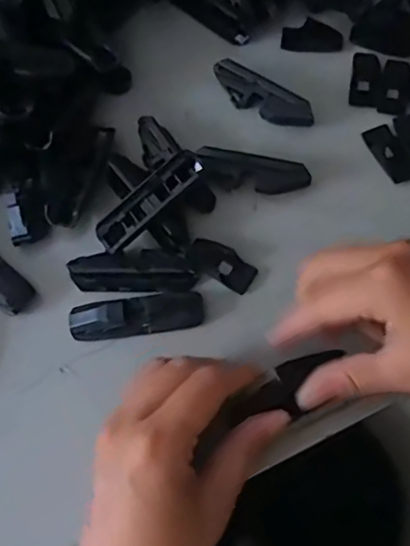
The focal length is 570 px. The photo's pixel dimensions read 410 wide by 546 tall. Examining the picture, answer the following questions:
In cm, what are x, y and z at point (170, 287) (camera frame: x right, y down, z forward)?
(-2.0, 0.8, 33.6)

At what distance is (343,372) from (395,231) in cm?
10.4

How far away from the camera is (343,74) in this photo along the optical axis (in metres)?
0.375

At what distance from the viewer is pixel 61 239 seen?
1.168 feet

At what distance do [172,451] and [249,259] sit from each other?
13.2 cm

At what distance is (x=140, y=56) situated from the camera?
386 millimetres

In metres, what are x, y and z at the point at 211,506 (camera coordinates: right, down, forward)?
(0.003, 0.103, 0.259)

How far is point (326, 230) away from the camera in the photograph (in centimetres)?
34.2

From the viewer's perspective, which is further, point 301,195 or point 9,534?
point 301,195

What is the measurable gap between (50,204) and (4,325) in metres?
0.074

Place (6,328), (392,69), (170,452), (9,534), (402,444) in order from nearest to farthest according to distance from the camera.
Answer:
1. (170,452)
2. (9,534)
3. (6,328)
4. (392,69)
5. (402,444)

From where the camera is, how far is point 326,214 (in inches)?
13.58

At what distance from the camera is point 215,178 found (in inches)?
14.00

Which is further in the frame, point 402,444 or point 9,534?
point 402,444

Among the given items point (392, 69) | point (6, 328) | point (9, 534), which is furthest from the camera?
point (392, 69)

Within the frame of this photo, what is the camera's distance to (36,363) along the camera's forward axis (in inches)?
12.98

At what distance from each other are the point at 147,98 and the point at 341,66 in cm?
13.3

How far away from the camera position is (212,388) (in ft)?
0.877

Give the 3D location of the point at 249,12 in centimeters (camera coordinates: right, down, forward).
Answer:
(3.0, -17.9, 38.5)

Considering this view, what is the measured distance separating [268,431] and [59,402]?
0.380 ft

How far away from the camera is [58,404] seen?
0.318 m

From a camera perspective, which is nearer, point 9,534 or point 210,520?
point 210,520

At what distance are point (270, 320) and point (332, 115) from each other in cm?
14.2
